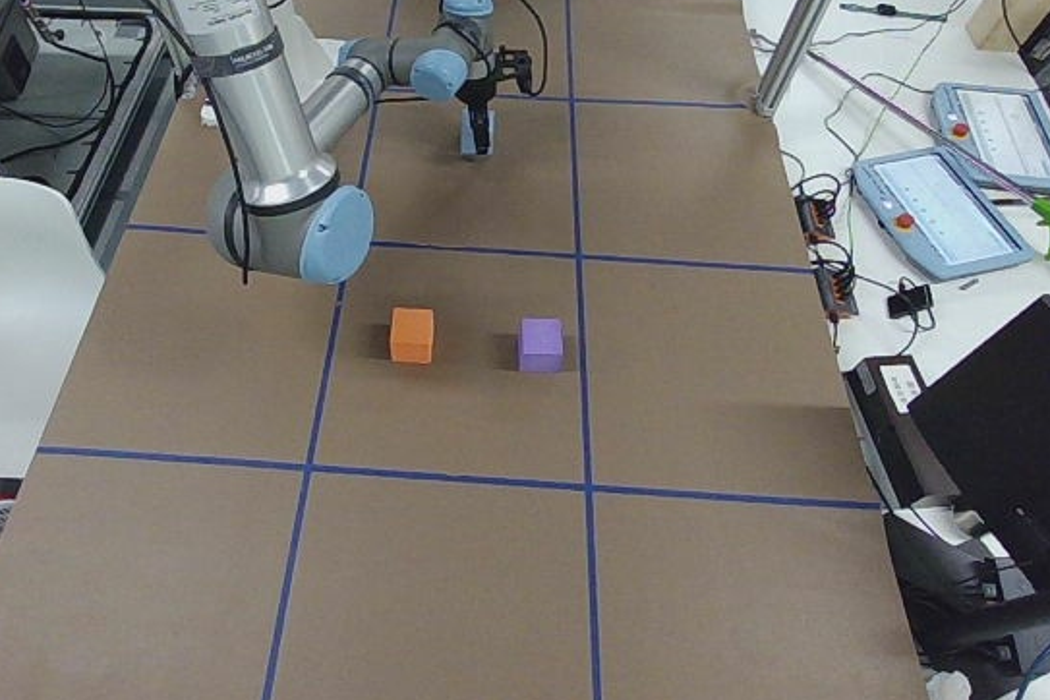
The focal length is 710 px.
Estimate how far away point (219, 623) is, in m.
0.91
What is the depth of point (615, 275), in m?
1.21
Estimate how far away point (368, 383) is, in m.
1.09
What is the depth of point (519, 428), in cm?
105.4
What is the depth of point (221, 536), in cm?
96.3
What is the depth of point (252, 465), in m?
1.02
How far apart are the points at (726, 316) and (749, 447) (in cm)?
22.3
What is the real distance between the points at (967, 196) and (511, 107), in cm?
91.3
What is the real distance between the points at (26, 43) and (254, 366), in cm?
208.7
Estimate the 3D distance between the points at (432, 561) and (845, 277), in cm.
88.0
